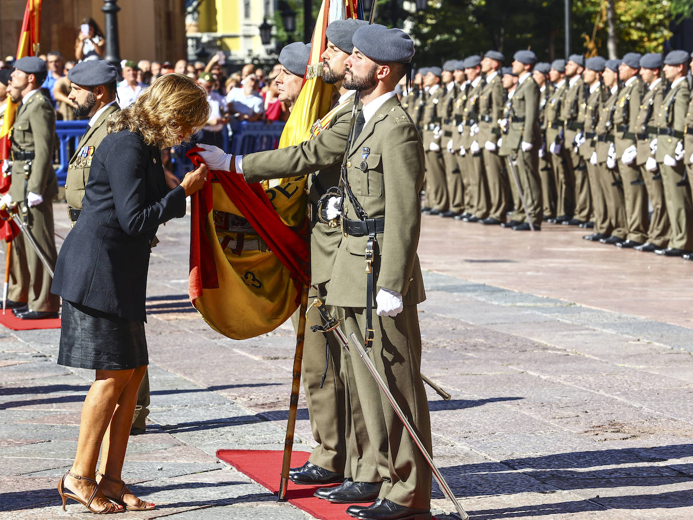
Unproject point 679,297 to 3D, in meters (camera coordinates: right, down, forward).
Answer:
(2.71, 0.31, 16.53)

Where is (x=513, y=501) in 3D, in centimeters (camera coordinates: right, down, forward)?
(65, 94, 793)

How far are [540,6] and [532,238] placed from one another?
41.1m

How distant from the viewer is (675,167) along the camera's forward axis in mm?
21179

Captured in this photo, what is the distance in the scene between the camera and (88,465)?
7671mm

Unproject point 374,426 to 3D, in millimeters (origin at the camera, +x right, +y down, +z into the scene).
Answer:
(107, 628, 7680)

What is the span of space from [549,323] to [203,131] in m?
15.5

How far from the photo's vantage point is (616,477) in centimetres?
847

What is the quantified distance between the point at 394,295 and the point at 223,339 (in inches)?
256

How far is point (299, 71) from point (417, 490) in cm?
208

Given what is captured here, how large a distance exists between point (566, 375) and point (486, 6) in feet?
178

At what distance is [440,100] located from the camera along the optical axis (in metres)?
29.1

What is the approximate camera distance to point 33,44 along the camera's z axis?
1513cm

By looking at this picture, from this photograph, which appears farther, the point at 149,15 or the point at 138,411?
the point at 149,15

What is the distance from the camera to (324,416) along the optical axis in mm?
8516

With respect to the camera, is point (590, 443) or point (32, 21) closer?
point (590, 443)

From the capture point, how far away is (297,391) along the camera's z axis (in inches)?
323

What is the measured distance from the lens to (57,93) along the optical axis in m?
27.9

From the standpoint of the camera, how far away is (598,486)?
826cm

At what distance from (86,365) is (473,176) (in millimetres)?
20133

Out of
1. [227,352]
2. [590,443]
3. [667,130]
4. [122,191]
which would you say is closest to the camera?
[122,191]

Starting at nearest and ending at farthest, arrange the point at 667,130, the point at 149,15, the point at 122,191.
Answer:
the point at 122,191, the point at 667,130, the point at 149,15

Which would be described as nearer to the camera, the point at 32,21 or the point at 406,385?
the point at 406,385
